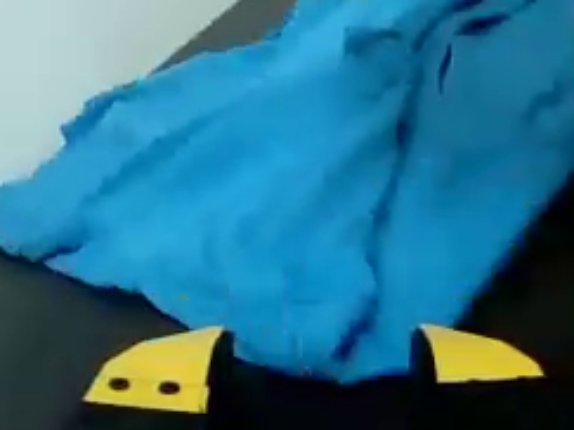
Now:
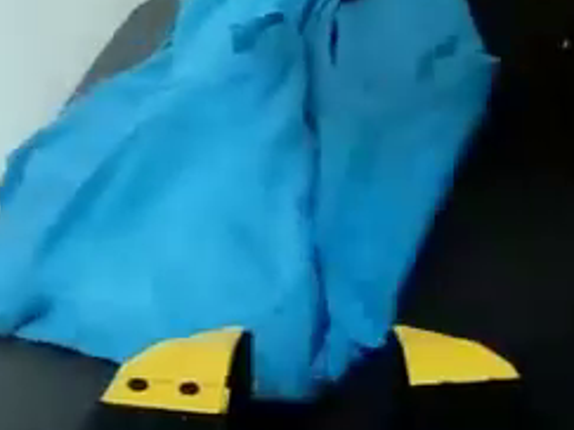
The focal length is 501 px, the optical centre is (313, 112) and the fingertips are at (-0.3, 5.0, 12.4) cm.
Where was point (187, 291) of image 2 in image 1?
[239, 262]
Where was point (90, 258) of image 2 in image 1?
[144, 210]
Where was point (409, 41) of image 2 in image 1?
[519, 83]
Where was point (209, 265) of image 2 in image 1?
[267, 243]
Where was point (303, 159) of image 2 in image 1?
[386, 169]
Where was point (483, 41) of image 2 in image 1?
out of view
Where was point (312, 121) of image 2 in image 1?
[405, 137]
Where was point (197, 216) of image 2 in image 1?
[265, 196]
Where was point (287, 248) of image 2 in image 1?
[350, 247]
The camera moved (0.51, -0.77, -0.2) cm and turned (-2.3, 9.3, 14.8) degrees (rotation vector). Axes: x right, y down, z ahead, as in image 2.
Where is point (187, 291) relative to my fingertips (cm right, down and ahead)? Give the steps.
In image 1: (239, 262)
Lens distortion: too large to triangulate
Depth ~ 17.8 cm
Right of the camera ~ -4.8 cm
Down from the camera ~ 6.8 cm
Offset = (right, down, depth) - fingertips = (-4.8, 6.8, 17.8) - (-0.3, 5.0, 12.4) = (-4.5, 1.8, 5.4) cm
Between the fingers? no
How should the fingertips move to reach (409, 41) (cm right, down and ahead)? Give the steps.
In image 1: (519, 83)
Lens distortion: too large to triangulate
Depth ~ 20.9 cm
Right of the camera = (x - centre x) * depth / focal length = (409 - 313) * 20.9 / 501 = 4.0 cm
Down from the camera = (y - centre y) * depth / focal length = (41 - 112) * 20.9 / 501 = -3.0 cm
Offset = (right, down, depth) - fingertips = (4.0, -3.0, 20.9) - (-0.3, 5.0, 12.4) = (4.3, -8.0, 8.5) cm
Between the fingers? no
